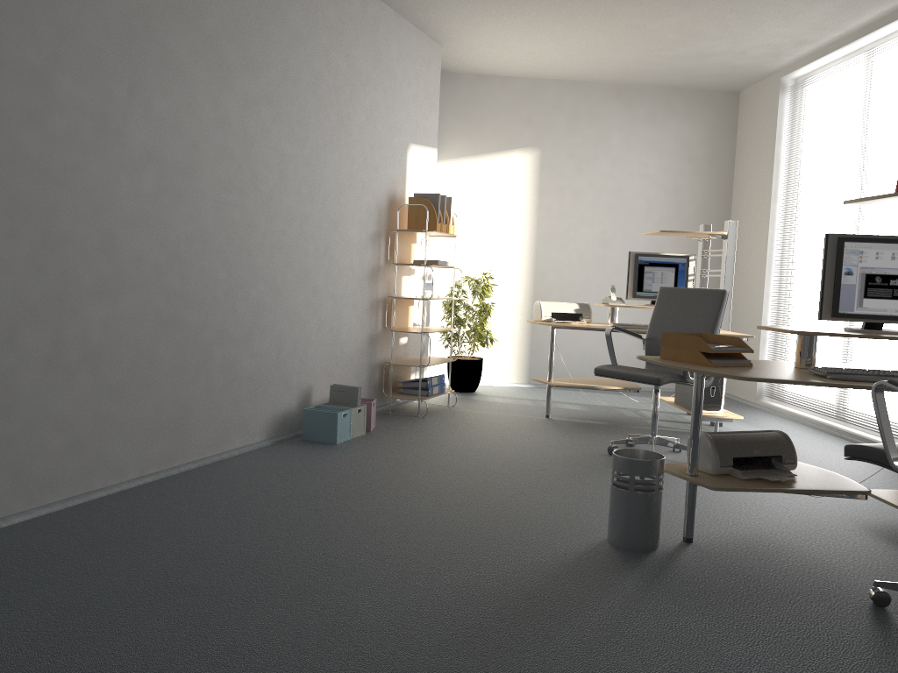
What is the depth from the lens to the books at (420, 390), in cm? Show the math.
Edges: (400, 388), (445, 390)
Real span parallel to the image plane ≈ 34.9 cm
Apparent span = √((445 − 400)² + (390 − 388)²) = 45 px
Focal length ≈ 780 px
Distance from the camera = focal length × real span ÷ apparent span = 780 × 34.9 ÷ 45 = 604.9 cm
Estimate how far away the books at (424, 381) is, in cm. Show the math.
Edges: (400, 387), (444, 380)
Real span parallel to the image plane ≈ 35.4 cm
Apparent span = √((444 − 400)² + (387 − 380)²) = 45 px
Distance from the camera = focal length × real span ÷ apparent span = 780 × 35.4 ÷ 45 = 613.6 cm
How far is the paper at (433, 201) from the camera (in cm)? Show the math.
Edges: (415, 193), (436, 224)
Real span parallel to the image plane ≈ 29.2 cm
Apparent span = √((436 − 415)² + (224 − 193)²) = 37 px
Distance from the camera = focal length × real span ÷ apparent span = 780 × 29.2 ÷ 37 = 615.6 cm
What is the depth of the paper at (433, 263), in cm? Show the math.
Edges: (412, 262), (448, 263)
Real span parallel to the image plane ≈ 28.3 cm
Apparent span = √((448 − 412)² + (263 − 262)²) = 36 px
Distance from the camera = focal length × real span ÷ apparent span = 780 × 28.3 ÷ 36 = 613.2 cm
